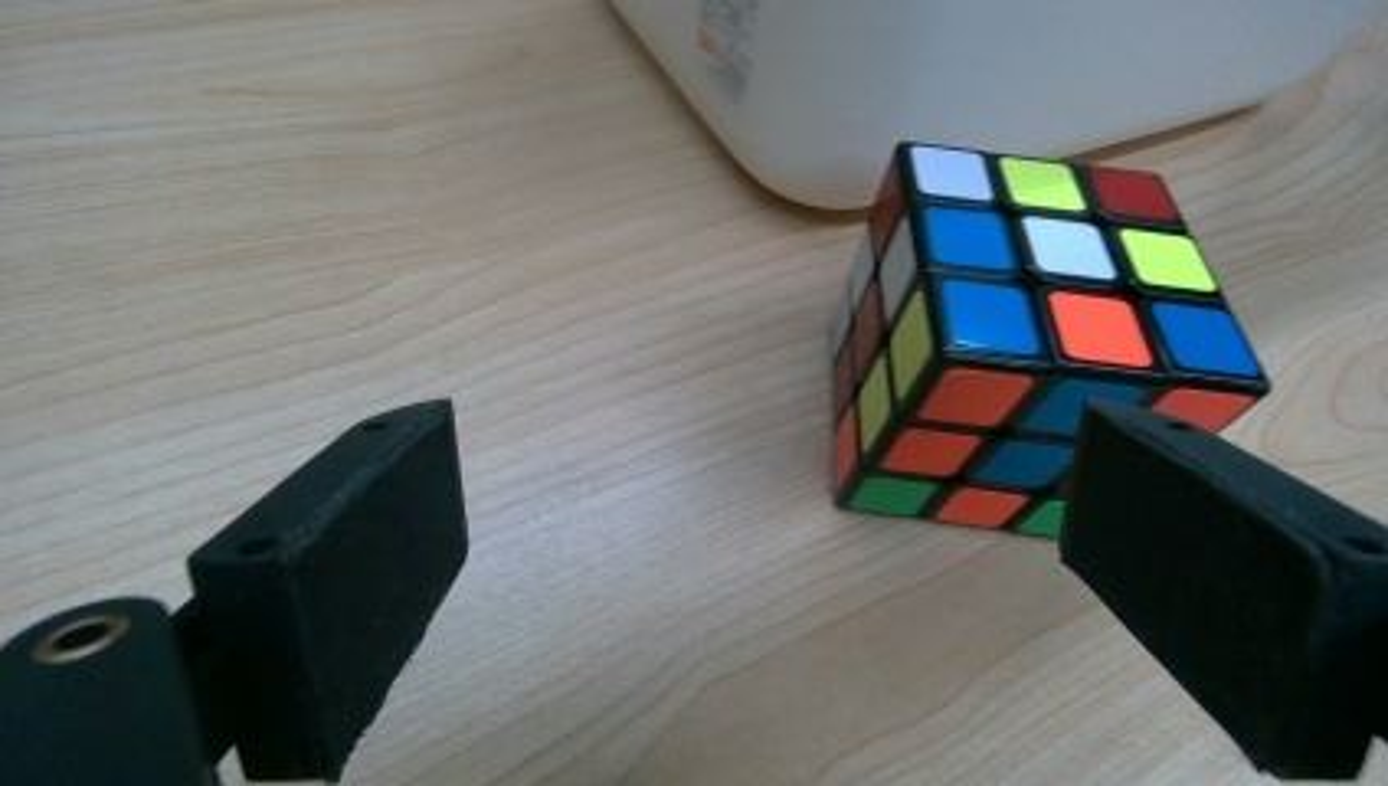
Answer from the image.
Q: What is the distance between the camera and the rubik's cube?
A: 11.8 cm
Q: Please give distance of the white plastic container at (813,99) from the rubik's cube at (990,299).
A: 7.8 cm
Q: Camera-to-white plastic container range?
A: 17.0 cm
